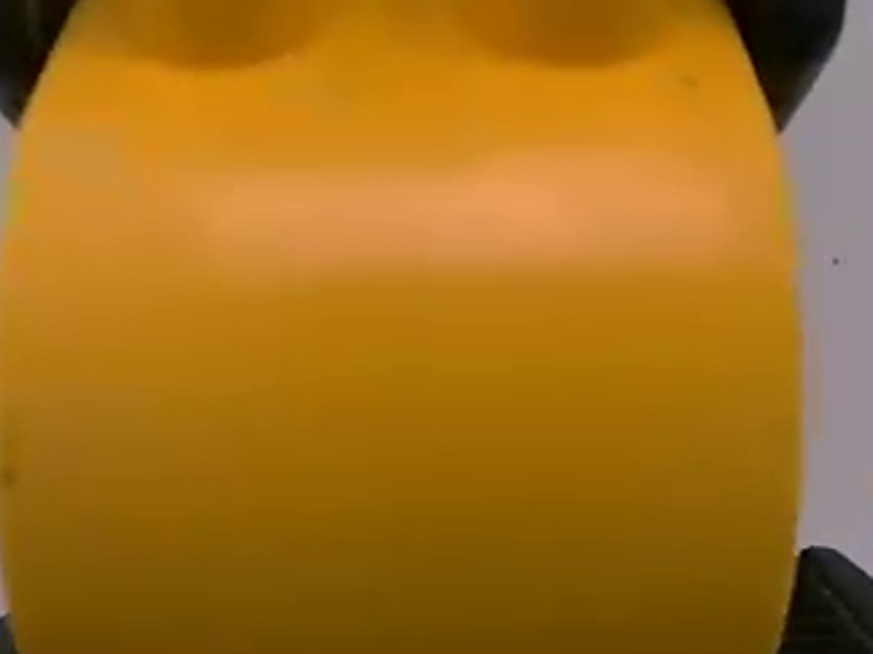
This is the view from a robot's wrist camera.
[INFO] side offset the curved yellow block at (x=401, y=390): 2 millimeters to the left
[INFO] the curved yellow block at (x=401, y=390) camera range: 42 millimeters
